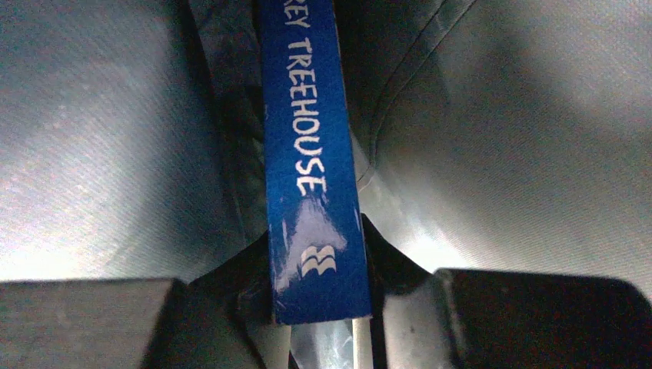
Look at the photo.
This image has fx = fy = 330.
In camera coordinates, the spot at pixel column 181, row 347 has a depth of 1.6 in.
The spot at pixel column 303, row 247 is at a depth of 3.6 in.
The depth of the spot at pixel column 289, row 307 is 3.4 in.
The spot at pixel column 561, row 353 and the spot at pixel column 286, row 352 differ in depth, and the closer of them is the spot at pixel column 561, row 353.
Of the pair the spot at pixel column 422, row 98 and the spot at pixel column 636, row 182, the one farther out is the spot at pixel column 422, row 98.
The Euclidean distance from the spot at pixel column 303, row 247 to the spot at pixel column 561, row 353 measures 2.6 in.
